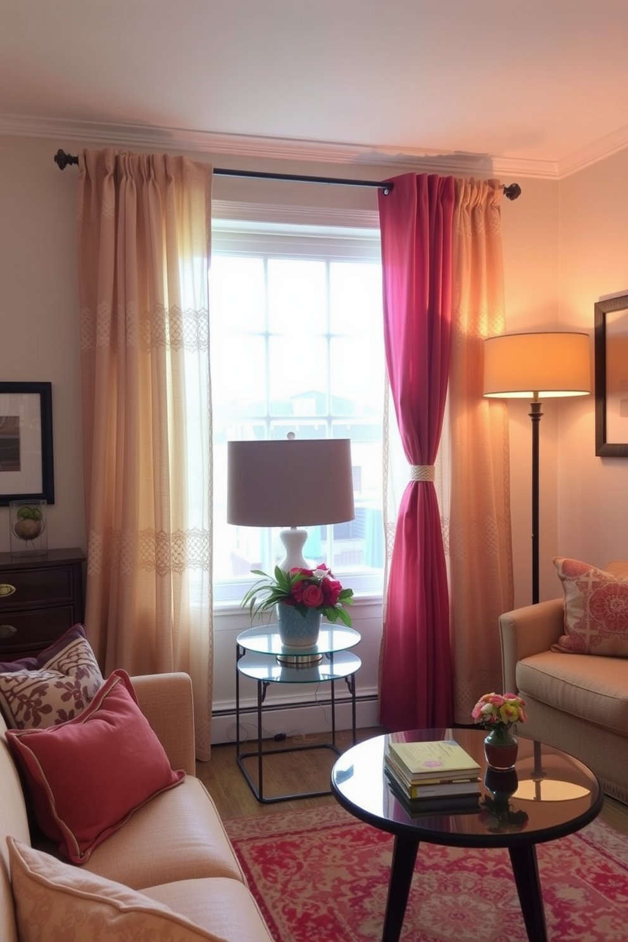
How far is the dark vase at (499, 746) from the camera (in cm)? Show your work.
Edge pixels: (501, 727), (501, 770)
Actual size ≈ 11.9 cm
Size in the image = 770 − 727 = 43 px
Focal length ≈ 800 px
Depth = focal length × actual size ÷ size in the image = 800 × 11.9 ÷ 43 = 221.4 cm
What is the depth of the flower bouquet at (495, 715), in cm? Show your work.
Edge pixels: (471, 713), (526, 713)
Actual size ≈ 15.0 cm
Size in the image = 526 − 471 = 55 px
Depth = focal length × actual size ÷ size in the image = 800 × 15.0 ÷ 55 = 218.2 cm
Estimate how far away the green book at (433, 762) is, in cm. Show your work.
Edge pixels: (394, 764), (475, 760)
Actual size ≈ 22.1 cm
Size in the image = √((475 − 394)² + (764 − 760)²) = 81 px
Depth = focal length × actual size ÷ size in the image = 800 × 22.1 ÷ 81 = 218.3 cm
